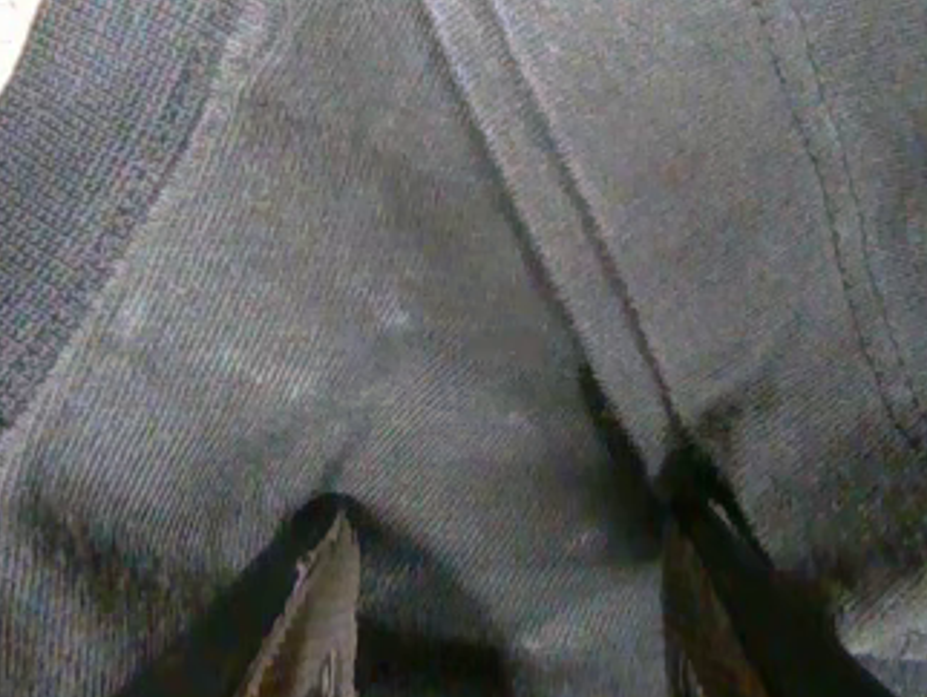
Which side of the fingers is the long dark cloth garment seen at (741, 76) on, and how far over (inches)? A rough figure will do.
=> 1 in to the right.
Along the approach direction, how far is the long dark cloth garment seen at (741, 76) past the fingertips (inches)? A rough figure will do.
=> 1 in.
